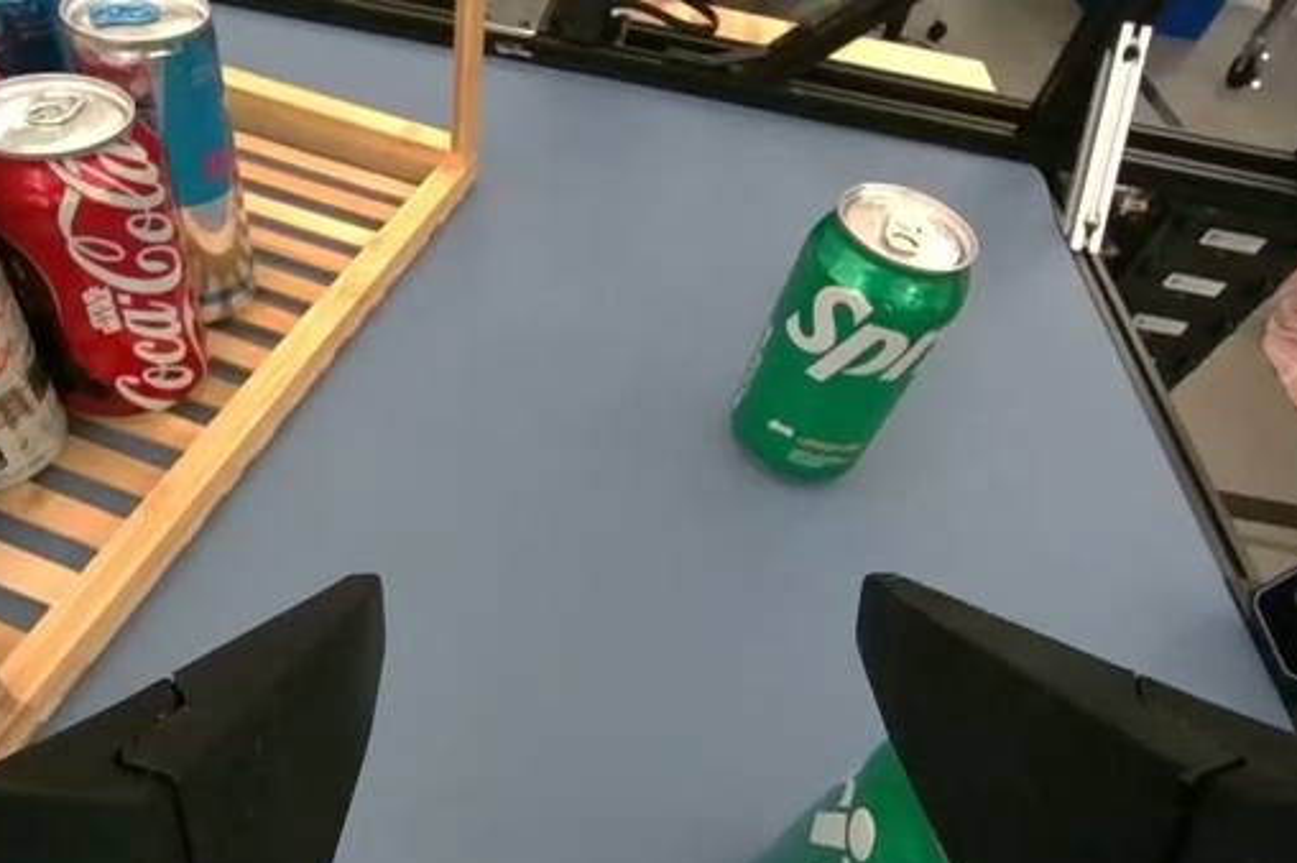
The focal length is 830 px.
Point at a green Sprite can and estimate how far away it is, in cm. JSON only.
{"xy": [877, 292], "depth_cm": 30.7}
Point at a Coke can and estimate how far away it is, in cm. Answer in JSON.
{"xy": [59, 139], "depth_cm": 27.0}
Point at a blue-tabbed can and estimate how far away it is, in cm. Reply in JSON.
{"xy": [139, 39], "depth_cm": 29.8}
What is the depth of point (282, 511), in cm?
33.9
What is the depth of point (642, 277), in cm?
47.1
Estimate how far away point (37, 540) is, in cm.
30.7
